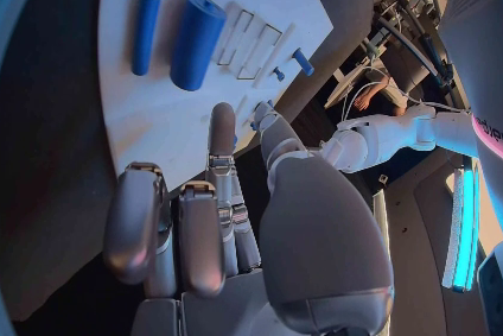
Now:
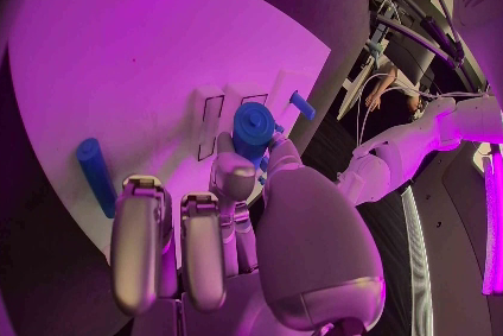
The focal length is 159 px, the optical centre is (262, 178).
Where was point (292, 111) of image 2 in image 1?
[294, 65]
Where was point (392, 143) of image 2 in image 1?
[372, 125]
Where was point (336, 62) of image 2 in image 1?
[336, 41]
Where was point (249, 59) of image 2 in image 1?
[274, 0]
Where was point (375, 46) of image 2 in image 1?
[373, 49]
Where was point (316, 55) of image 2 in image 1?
[321, 26]
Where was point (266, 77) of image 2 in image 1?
[281, 23]
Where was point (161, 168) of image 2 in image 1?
hidden
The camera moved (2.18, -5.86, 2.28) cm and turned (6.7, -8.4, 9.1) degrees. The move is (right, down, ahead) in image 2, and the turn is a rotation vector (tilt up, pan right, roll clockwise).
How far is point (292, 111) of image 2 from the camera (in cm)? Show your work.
Same point in image 1: (294, 65)
Lens distortion: too large to triangulate
Depth by eye ≈ 28.4 cm
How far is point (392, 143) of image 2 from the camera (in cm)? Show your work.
Same point in image 1: (372, 125)
Lens distortion: too large to triangulate
Depth by eye ≈ 28.6 cm
